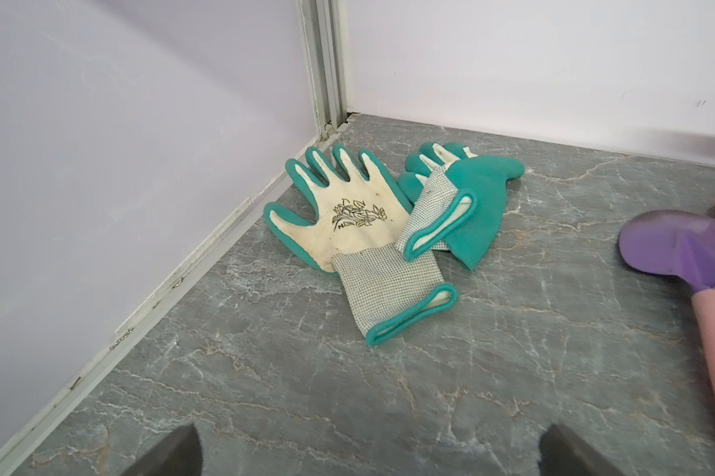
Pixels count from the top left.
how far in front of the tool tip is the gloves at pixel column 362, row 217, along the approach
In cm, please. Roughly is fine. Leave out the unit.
21
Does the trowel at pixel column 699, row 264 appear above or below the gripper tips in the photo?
above
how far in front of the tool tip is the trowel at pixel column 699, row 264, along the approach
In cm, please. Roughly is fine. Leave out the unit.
13
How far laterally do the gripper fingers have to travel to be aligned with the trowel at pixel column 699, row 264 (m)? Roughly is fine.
right 0.21
